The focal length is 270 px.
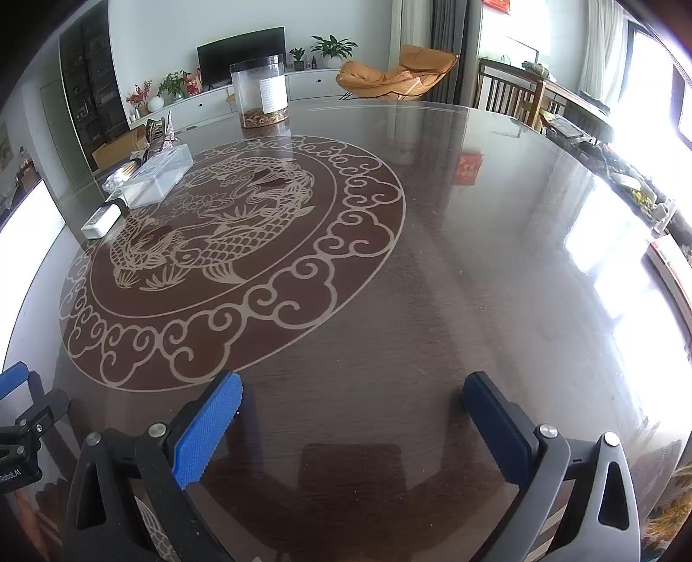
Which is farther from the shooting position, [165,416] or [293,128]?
[293,128]

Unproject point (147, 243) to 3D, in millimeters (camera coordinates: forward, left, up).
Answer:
(185, 182, 49)

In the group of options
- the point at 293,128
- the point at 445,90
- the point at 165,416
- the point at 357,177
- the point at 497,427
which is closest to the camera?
the point at 497,427

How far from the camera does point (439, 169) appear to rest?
0.247m

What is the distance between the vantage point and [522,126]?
450 millimetres

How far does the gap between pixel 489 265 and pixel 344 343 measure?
0.113m

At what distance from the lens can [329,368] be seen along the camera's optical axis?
125mm

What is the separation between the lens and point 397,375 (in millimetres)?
123

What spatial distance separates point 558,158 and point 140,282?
0.636 meters

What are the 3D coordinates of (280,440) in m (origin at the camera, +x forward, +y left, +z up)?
(0.104, 0.031, -0.063)

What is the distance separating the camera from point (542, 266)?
6.55 inches

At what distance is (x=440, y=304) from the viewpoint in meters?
0.146

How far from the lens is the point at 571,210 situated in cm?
22.4

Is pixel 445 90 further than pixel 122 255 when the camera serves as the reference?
Yes

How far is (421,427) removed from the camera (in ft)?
0.350

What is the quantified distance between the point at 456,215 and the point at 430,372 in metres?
0.135

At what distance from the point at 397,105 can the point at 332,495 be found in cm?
59.5
